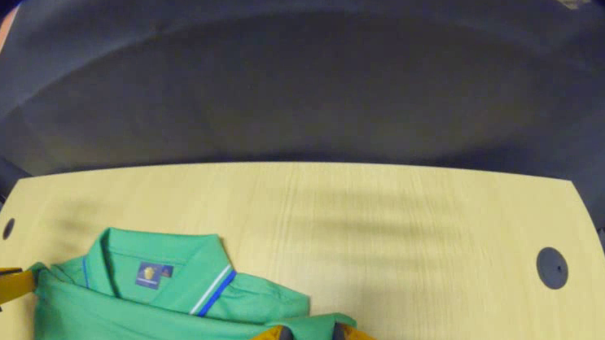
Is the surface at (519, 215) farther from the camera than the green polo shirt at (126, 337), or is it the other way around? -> The surface at (519, 215).
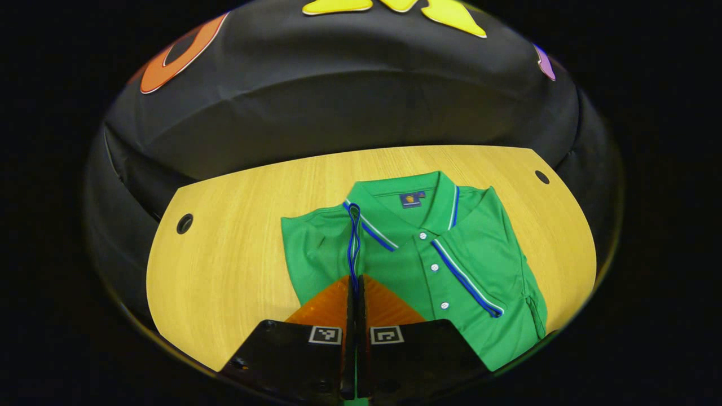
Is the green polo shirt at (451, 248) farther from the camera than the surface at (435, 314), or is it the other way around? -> The green polo shirt at (451, 248).
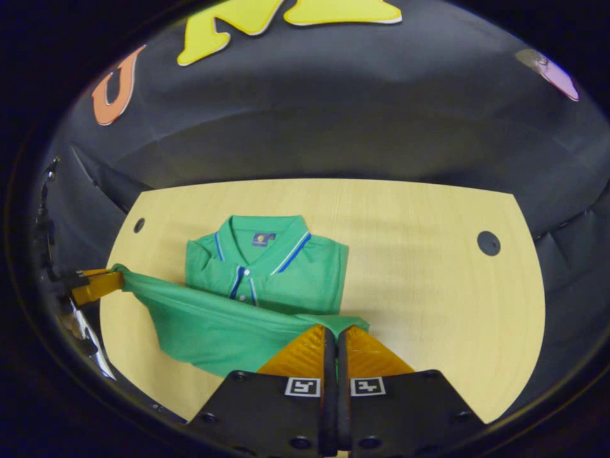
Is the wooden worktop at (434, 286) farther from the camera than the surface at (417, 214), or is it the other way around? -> The surface at (417, 214).
